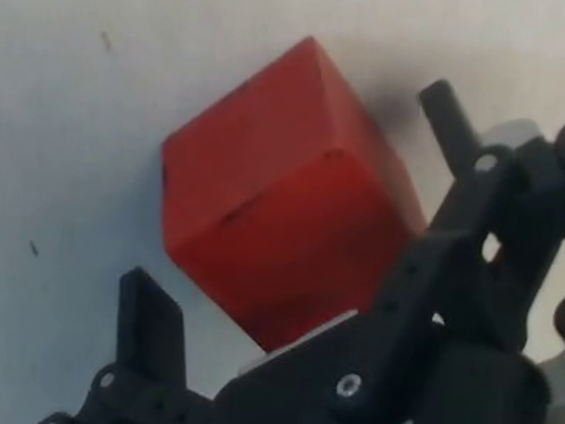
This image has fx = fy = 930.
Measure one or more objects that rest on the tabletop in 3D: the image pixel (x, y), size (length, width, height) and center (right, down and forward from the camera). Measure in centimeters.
1. red cube: [287, 204]; [4.9, 4.4, 5.2]; [0.1, -0.6, 24.0] cm

